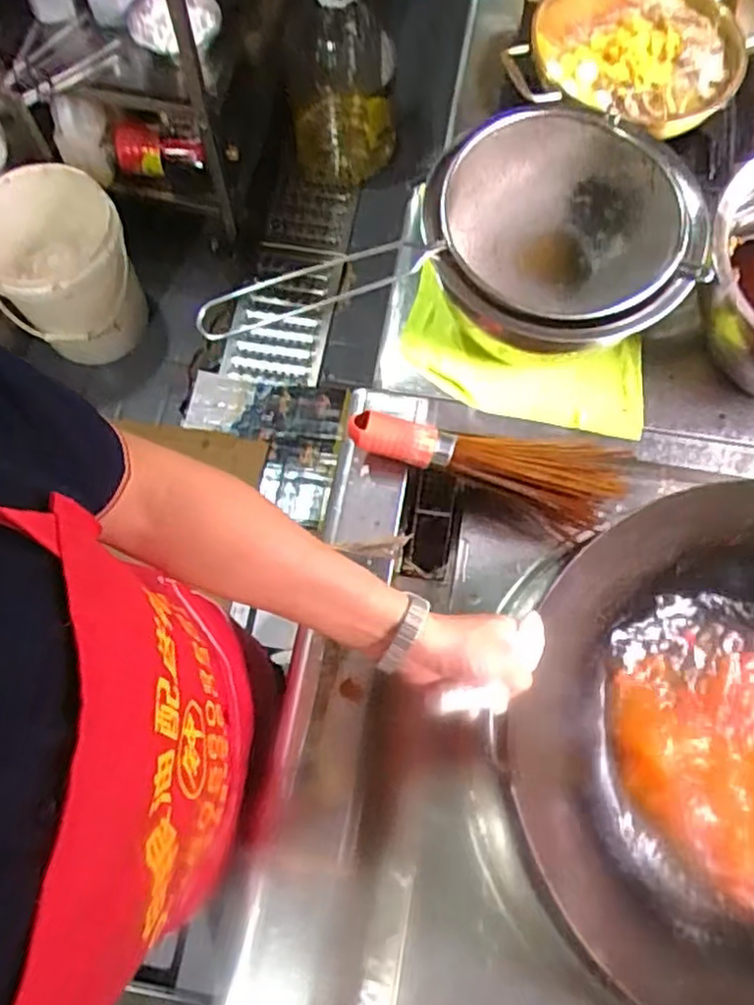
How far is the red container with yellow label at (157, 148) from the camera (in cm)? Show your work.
Edges: (111, 145), (206, 158)
True span ≈ 21.9 cm
Span in the image = √((206 - 111)² + (158 - 145)²) = 96 px
Focal length ≈ 710 px
Distance = focal length · true span / span in the image = 710 · 21.9 / 96 = 162.0 cm
